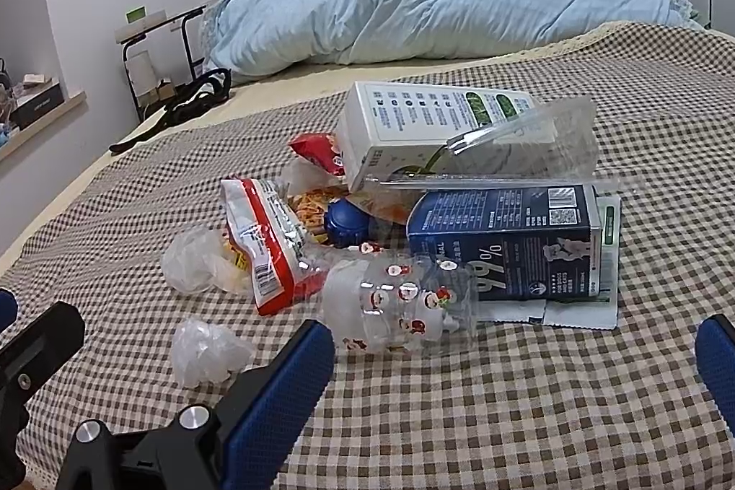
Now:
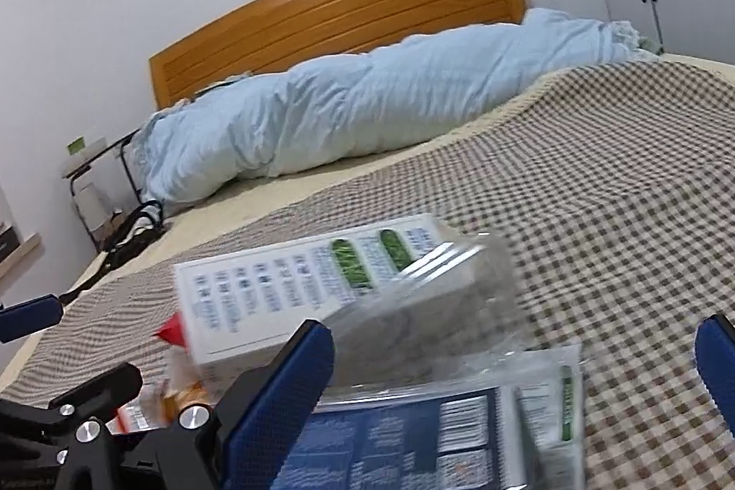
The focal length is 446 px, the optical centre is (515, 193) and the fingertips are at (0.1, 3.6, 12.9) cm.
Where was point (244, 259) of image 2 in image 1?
[407, 88]
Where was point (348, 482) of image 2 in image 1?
[484, 220]
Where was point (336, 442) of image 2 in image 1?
[472, 203]
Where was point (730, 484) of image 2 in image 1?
[710, 285]
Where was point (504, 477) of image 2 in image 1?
[590, 222]
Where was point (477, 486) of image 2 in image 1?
[574, 223]
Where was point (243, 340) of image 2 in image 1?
[406, 137]
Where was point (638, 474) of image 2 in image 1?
[653, 271]
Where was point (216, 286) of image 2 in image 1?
[388, 100]
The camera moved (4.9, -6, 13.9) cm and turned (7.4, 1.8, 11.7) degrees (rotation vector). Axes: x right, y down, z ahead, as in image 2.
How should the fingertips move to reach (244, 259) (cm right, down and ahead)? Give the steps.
Match in image 1: (407, 88)
Lens distortion: too large to triangulate
Estimated depth ≈ 23.1 cm
Right of the camera ≈ -16.4 cm
Down from the camera ≈ 4.0 cm
From the fingertips = (right, down, depth) - fingertips = (-16.4, 4.0, 23.1) - (0.1, 3.6, 12.9) = (-16.5, 0.4, 10.2) cm
Between the fingers? no
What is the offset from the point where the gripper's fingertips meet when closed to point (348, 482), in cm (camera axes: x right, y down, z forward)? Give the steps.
Match in image 1: (484, 220)
Lens distortion: too large to triangulate
Estimated depth ≈ 14.8 cm
Right of the camera ≈ -7.0 cm
Down from the camera ≈ 12.1 cm
From the fingertips = (right, down, depth) - fingertips = (-7.0, 12.1, 14.8) - (0.1, 3.6, 12.9) = (-7.1, 8.5, 1.9) cm
Between the fingers? no
